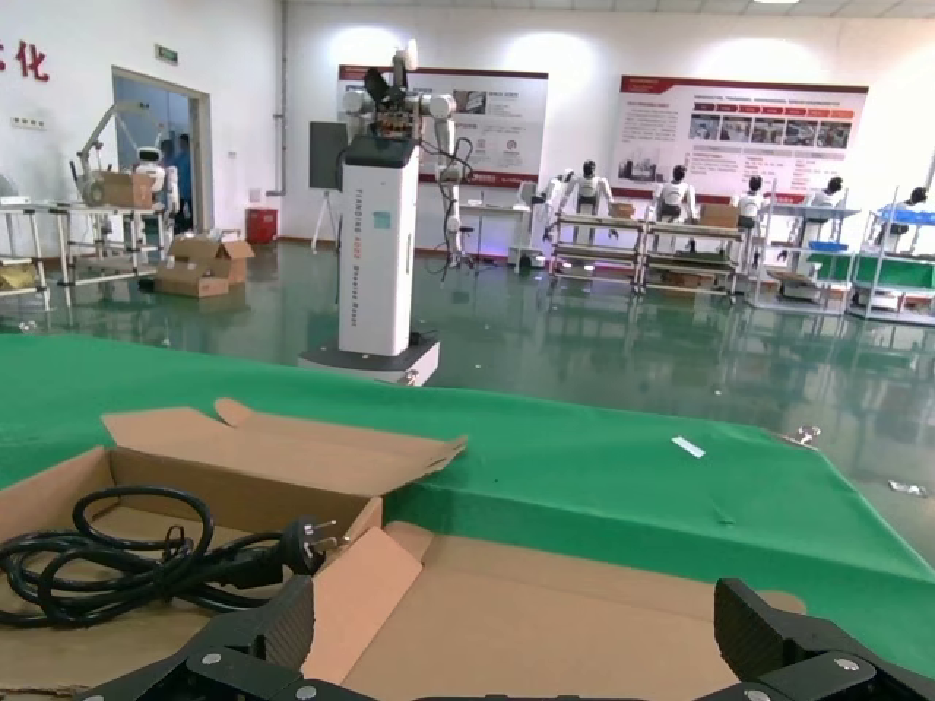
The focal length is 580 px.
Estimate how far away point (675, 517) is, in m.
0.52
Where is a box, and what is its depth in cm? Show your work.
Position in the image: (716, 215)
Edges: (701, 214), (739, 217)
Apparent size = √((739 - 701)² + (217 - 214)²) = 38 px
True size ≈ 35.6 cm
Distance from the camera = focal length · true size / apparent size = 580 · 35.6 / 38 = 543.4 cm
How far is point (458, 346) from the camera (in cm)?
377.6
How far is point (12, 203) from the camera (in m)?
4.04
